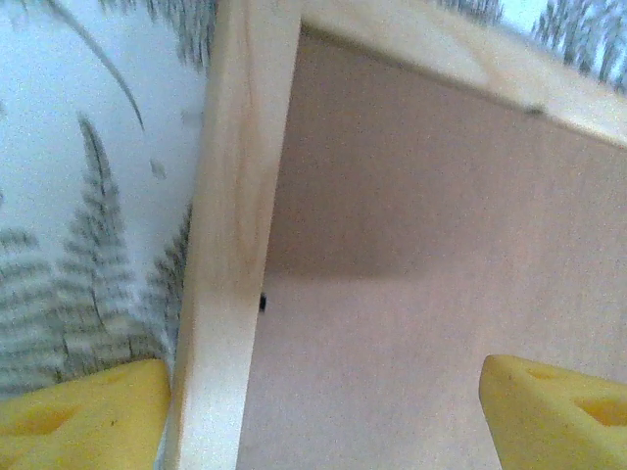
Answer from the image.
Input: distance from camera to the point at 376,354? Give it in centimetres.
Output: about 12.4 cm
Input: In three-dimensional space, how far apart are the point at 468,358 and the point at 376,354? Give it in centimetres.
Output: about 4.4 cm
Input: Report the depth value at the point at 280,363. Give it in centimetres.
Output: about 10.9 cm
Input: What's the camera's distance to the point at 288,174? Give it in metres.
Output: about 0.097 m
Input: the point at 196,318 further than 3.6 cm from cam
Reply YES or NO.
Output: YES
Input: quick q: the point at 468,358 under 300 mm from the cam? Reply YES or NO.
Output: YES
